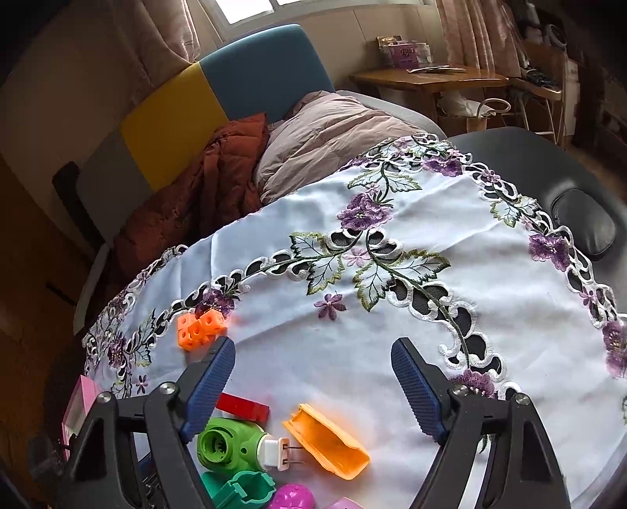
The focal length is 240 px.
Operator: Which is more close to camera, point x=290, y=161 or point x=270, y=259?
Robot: Point x=270, y=259
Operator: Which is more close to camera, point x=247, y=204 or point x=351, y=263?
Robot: Point x=351, y=263
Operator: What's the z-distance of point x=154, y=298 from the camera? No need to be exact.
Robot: 33 centimeters
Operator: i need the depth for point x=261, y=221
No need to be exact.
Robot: 33 centimeters
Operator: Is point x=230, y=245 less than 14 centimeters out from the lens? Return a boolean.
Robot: False
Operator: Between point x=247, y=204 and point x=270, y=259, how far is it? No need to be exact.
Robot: 28 centimeters
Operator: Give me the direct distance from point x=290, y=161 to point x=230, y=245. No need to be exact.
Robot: 23 centimeters
